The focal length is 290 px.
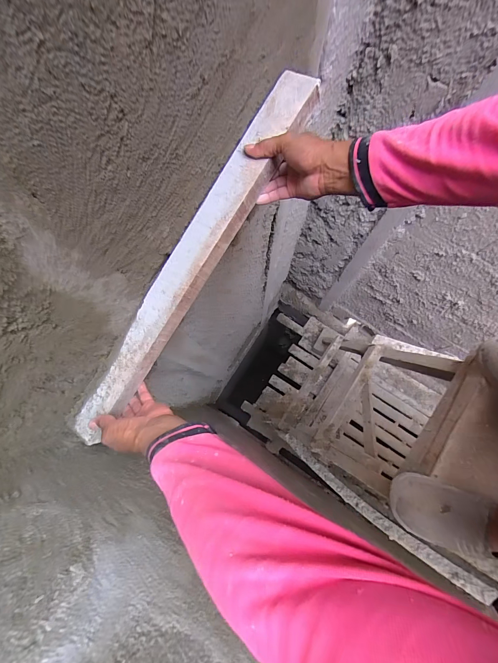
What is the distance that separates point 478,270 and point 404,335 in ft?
2.444

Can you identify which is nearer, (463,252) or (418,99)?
(418,99)

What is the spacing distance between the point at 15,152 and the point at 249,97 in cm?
32.4

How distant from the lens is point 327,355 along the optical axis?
1.517m

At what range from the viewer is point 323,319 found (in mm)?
2184

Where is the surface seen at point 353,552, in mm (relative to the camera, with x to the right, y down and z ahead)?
(63, 134, 176)

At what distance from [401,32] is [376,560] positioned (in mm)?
981

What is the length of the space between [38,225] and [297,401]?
1.352m

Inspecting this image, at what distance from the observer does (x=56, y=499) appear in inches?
14.57

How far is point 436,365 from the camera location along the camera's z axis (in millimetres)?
803

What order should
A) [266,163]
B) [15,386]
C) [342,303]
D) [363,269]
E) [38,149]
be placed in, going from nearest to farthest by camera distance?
1. [38,149]
2. [15,386]
3. [266,163]
4. [363,269]
5. [342,303]

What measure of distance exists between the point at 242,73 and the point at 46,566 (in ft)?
1.925

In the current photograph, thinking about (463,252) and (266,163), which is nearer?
(266,163)

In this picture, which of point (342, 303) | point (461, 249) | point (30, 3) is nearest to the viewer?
point (30, 3)

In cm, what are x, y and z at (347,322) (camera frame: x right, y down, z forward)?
(71.2, -6.8, 209.7)

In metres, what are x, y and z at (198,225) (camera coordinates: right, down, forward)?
(-0.077, -0.161, 0.441)

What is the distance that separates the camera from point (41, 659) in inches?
8.71

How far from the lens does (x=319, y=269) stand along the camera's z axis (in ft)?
5.449

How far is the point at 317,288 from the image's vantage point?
1.870 meters

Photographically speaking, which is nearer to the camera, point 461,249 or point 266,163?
point 266,163

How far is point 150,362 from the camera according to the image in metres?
0.468

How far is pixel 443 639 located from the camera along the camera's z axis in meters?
0.118

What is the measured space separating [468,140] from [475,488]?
1.935 feet
